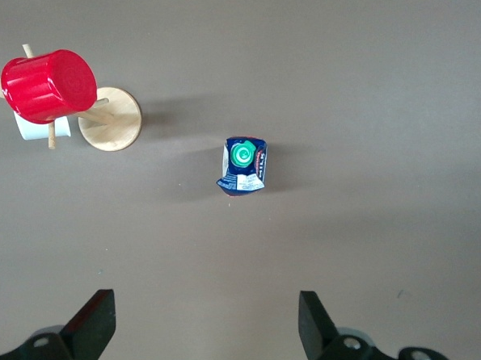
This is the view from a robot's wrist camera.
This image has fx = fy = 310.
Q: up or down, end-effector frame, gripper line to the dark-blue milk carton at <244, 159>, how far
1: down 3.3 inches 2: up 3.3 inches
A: 2
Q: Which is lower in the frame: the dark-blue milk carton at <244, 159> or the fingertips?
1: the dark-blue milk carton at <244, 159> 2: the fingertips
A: 2
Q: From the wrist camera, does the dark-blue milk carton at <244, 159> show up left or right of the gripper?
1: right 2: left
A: 1
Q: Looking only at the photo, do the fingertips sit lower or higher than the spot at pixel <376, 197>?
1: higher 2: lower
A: 2
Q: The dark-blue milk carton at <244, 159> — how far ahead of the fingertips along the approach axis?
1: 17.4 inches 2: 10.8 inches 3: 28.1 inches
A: 2
